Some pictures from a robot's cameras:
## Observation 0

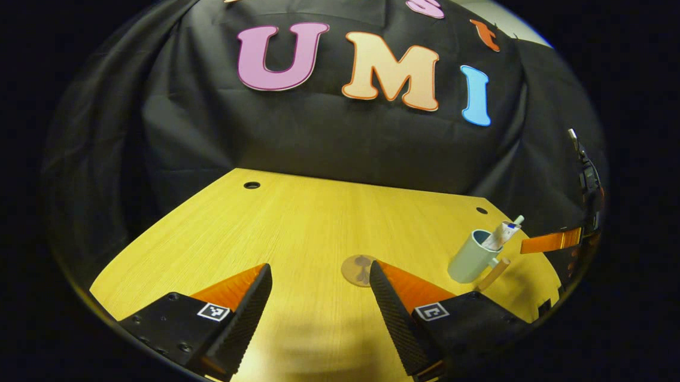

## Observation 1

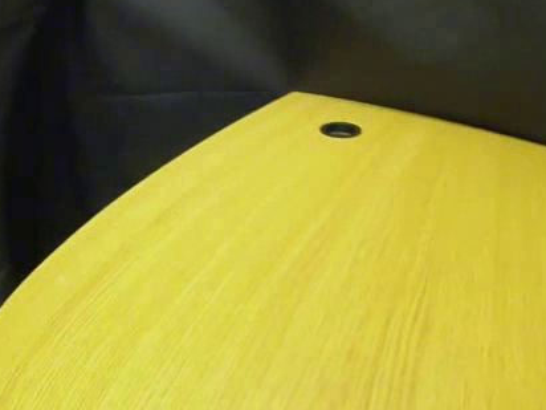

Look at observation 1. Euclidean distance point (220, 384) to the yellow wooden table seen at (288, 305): 3.0 inches
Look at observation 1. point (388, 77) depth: 23.0 inches
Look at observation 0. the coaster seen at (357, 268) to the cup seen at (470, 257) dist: 8.3 inches
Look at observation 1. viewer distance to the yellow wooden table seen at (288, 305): 10.6 inches
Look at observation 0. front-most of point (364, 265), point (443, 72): Point (364, 265)
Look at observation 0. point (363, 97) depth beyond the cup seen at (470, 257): 11.1 inches
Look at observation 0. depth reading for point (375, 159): 25.4 inches
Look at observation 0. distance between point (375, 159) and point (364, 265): 17.0 inches
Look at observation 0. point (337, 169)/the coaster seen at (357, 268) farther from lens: Point (337, 169)
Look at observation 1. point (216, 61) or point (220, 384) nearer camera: Point (220, 384)
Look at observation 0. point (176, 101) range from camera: 17.2 inches
